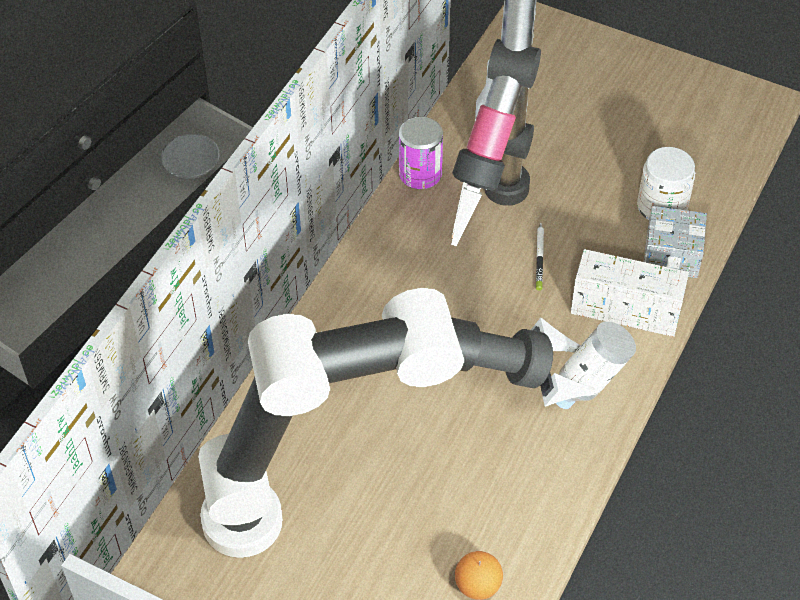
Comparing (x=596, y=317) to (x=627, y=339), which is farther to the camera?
(x=596, y=317)

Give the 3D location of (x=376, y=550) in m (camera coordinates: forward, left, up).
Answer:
(2.279, 0.034, -0.364)

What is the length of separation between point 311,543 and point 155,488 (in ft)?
1.52

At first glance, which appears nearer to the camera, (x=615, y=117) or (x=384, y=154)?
(x=615, y=117)

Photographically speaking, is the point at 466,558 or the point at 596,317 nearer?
the point at 466,558

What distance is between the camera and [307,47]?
12.683ft

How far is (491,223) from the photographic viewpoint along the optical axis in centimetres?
264.8

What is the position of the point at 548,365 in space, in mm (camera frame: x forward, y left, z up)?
(2116, -200, -88)

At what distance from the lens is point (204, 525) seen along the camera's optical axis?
2.27 m

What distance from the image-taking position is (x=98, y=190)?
3265 mm

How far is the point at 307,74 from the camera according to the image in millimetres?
2583

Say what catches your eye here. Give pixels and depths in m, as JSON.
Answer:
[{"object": "box", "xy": [629, 292], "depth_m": 2.449}, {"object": "can", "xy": [420, 152], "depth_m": 2.614}]

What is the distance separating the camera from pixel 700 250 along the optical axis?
2.53 metres

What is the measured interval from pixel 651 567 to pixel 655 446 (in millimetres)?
274

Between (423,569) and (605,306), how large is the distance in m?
0.53

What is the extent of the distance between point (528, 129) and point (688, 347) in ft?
3.08

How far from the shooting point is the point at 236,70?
381.9 cm

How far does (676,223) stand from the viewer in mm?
2560
